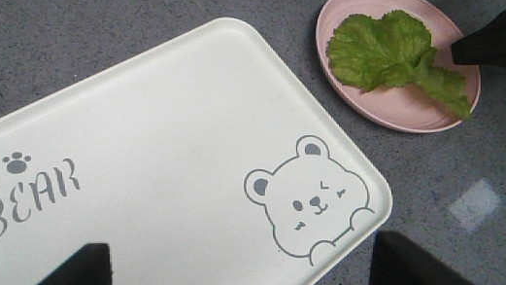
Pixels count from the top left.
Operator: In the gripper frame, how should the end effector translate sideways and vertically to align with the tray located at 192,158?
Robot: Move the gripper 37 millimetres to the left and 98 millimetres down.
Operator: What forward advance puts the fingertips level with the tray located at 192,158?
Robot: 306 millimetres more.
